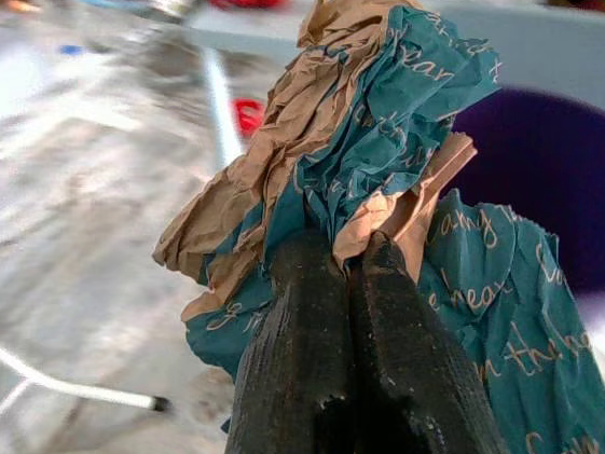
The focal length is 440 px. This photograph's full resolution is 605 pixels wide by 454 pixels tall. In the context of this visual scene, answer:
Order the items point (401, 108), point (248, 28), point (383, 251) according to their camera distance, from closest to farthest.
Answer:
point (383, 251) → point (401, 108) → point (248, 28)

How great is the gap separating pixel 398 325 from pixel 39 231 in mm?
1343

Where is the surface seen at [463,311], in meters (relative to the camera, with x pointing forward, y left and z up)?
(0.107, -0.039, -0.021)

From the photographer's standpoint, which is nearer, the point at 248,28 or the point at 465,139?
the point at 465,139

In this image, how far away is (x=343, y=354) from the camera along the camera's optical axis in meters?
0.061

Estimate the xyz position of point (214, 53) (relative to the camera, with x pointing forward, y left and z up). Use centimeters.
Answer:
(98.3, 20.1, 39.3)

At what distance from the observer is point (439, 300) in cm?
11.0

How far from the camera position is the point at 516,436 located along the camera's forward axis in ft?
0.307

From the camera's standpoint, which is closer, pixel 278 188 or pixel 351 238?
pixel 351 238

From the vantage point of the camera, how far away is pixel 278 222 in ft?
0.332

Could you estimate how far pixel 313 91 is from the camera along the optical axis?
0.398 feet

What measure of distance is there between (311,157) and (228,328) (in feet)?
0.156

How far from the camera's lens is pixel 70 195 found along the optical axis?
1.274 m

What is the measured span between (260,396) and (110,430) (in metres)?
0.949

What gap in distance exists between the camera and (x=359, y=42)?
12.0 centimetres

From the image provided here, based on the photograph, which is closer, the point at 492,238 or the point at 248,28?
the point at 492,238

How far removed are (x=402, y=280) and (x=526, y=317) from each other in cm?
5.2

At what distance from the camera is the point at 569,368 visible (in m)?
0.098

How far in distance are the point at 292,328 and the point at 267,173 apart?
6.1 cm

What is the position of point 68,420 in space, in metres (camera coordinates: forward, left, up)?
(0.869, 0.462, -0.381)

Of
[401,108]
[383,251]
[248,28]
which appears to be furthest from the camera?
[248,28]

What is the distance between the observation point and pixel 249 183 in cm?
11.8
